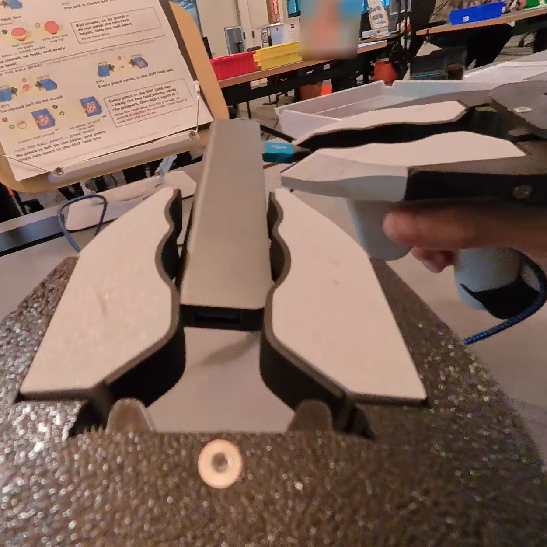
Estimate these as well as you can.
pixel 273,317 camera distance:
79 mm
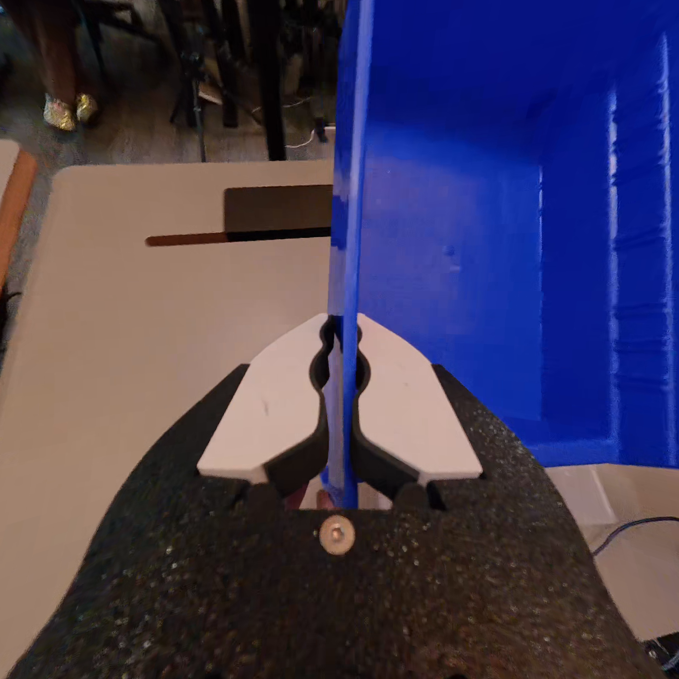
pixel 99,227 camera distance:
448 mm
